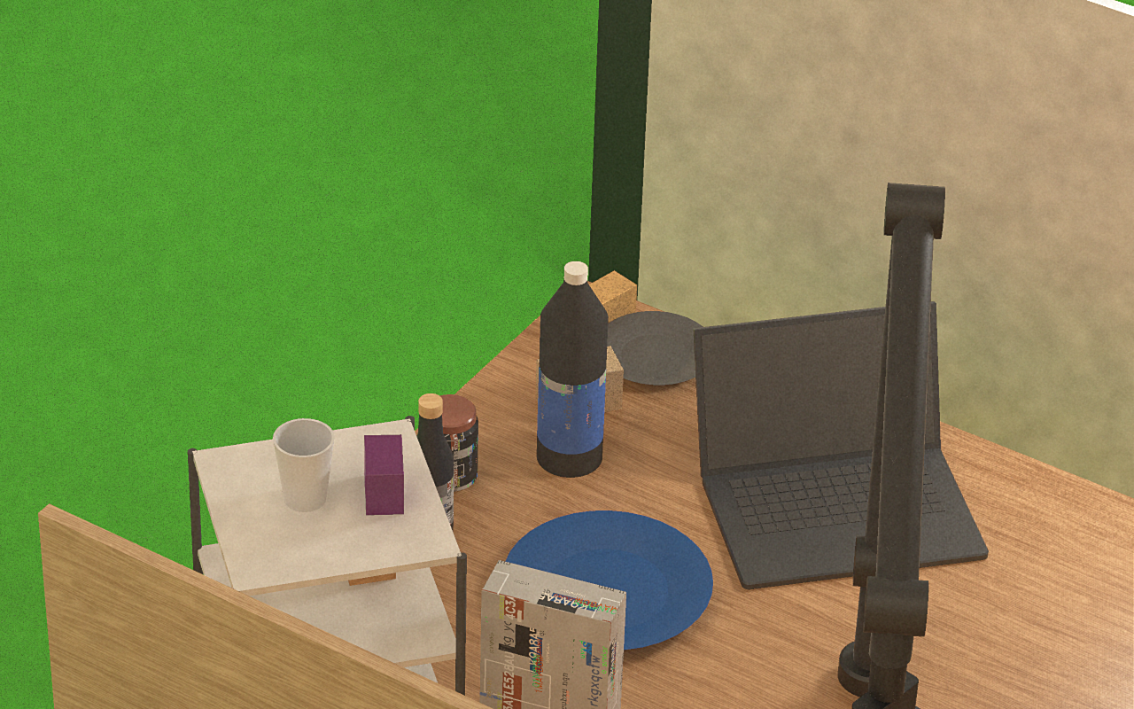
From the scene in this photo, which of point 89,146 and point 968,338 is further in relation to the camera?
point 89,146

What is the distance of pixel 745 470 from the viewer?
473.4 centimetres

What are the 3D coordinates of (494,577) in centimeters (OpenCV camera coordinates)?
(-8.5, 26.3, 423.9)

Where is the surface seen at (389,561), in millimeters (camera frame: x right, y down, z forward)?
(-204, 238, 4121)

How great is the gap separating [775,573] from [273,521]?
73.4 centimetres

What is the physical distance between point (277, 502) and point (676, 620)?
0.583m

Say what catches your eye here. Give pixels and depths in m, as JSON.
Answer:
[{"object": "box", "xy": [384, 474], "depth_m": 4.148}]

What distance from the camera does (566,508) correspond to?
4.684m

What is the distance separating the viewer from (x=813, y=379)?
4722 mm

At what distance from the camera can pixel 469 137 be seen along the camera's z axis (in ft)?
22.503

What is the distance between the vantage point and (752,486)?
15.455 feet

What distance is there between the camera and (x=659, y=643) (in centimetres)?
448.2

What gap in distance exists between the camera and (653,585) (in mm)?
4562

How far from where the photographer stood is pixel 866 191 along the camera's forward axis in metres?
4.959

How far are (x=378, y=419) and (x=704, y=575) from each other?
5.576 feet

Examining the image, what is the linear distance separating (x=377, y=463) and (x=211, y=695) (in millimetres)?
332

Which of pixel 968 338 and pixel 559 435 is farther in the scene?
pixel 968 338

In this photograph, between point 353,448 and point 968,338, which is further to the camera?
point 968,338
